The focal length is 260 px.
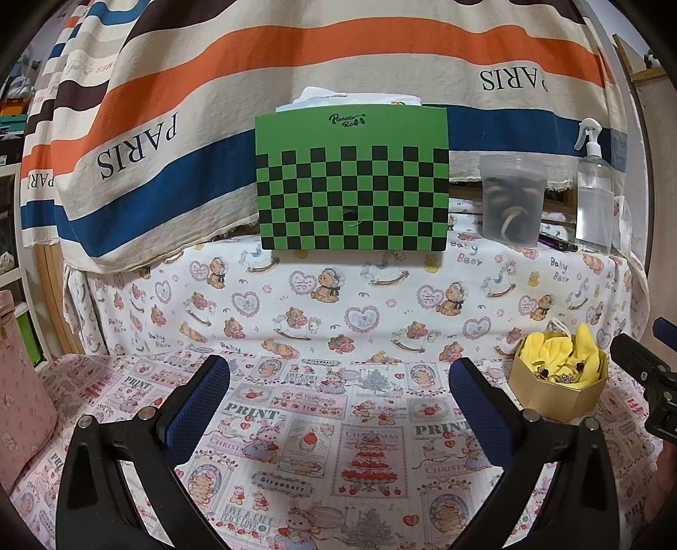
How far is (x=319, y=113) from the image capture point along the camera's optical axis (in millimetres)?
190

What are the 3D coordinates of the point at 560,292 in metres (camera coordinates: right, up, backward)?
(0.271, -0.012, -0.229)

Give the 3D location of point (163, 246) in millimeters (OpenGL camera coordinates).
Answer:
(-218, 46, -272)

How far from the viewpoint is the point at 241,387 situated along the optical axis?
0.25 m

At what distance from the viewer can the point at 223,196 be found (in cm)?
27.4

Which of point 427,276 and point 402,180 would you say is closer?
point 402,180

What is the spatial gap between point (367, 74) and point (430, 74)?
8.4 centimetres

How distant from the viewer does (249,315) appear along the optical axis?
0.29 metres

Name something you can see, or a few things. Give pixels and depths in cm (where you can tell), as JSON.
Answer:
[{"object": "pink bag", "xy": [21, 401]}, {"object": "green checkered tissue box", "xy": [353, 181], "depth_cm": 21.0}]

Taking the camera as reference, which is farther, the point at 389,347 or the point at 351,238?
the point at 389,347

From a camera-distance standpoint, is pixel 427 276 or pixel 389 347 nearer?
pixel 427 276

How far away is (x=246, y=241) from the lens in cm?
27.8

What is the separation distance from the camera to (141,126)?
0.677 feet

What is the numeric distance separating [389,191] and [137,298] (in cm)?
37.9

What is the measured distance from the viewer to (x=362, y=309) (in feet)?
0.89

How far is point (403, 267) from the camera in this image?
0.829 feet
